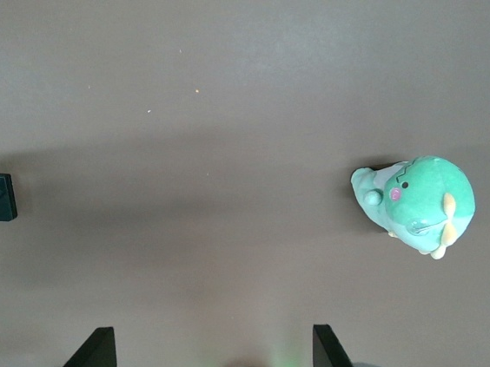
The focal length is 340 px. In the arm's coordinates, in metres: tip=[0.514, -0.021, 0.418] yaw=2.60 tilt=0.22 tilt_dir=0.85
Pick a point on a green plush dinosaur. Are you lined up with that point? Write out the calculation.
Green plush dinosaur: at (417, 204)
Spot straight below the gripper: (236, 162)
Offset right in the image ~ 0.224 m
Offset up in the image ~ -0.022 m
Image right, in the arm's axes = (cos(yaw), sin(yaw)) = (cos(2.60), sin(2.60)) = (-0.857, 0.516)
Image up, in the arm's axes = (-sin(yaw), cos(yaw)) = (-0.516, -0.857)
Move = offset right * image right + offset up * image up = 0.224 * (-0.857, 0.516) + (-0.022) * (-0.516, -0.857) = (-0.181, 0.134) m
Target = tip + move = (0.514, -0.021) + (-0.181, 0.134) = (0.333, 0.113) m
Length of the move = sqrt((-0.181)**2 + 0.134**2) = 0.225 m
Lined up (within 0.02 m)? 0.225 >= 0.02, so no
